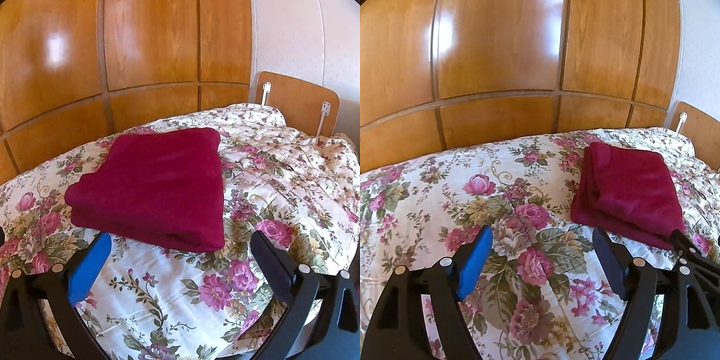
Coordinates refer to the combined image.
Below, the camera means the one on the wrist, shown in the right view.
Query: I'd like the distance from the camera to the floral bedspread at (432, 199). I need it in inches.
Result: 10.9 inches
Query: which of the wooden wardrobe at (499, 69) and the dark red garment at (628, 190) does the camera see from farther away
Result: The wooden wardrobe
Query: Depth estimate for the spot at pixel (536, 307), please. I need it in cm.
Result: 15.5 centimeters
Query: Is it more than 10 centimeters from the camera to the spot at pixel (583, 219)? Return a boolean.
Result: True
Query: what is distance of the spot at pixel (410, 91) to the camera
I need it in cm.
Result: 33.2 centimeters
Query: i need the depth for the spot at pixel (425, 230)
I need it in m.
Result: 0.222 meters
